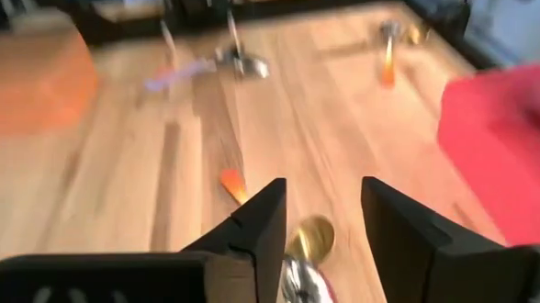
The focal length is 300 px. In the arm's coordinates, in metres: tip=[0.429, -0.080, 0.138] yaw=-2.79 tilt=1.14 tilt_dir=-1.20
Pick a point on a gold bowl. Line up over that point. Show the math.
Gold bowl: pixel (317, 235)
Spot straight below the gripper: below the picture
Error right in the picture ~ -0.003 m
Error up in the picture ~ 0.051 m
Picture right, in the arm's axes = (cos(yaw), sin(yaw)) = (cos(-2.79), sin(-2.79)) = (-0.939, -0.344)
Picture up, in the arm's axes = (-sin(yaw), cos(yaw)) = (0.344, -0.939)
Move = error right * picture right + error up * picture up = -0.003 * (-0.939, -0.344) + 0.051 * (0.344, -0.939) = (0.020, -0.047) m
New position = tip + move = (0.429, -0.080) + (0.020, -0.047) = (0.449, -0.127) m
Length of the move = sqrt(0.020**2 + (-0.047)**2) = 0.051 m
Lined up before moving (within 0.02 m)? 0.051 >= 0.02, so no
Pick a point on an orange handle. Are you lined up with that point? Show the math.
Orange handle: pixel (232, 185)
Spot straight below the gripper: below the picture
Error right in the picture ~ -0.082 m
Error up in the picture ~ 0.109 m
Picture right, in the arm's axes = (cos(yaw), sin(yaw)) = (cos(-2.79), sin(-2.79)) = (-0.939, -0.344)
Picture up, in the arm's axes = (-sin(yaw), cos(yaw)) = (0.344, -0.939)
Move = error right * picture right + error up * picture up = -0.082 * (-0.939, -0.344) + 0.109 * (0.344, -0.939) = (0.114, -0.074) m
New position = tip + move = (0.429, -0.080) + (0.114, -0.074) = (0.543, -0.154) m
Length of the move = sqrt(0.114**2 + (-0.074)**2) = 0.136 m
Lined up (within 0.02 m)? 0.136 >= 0.02, so no
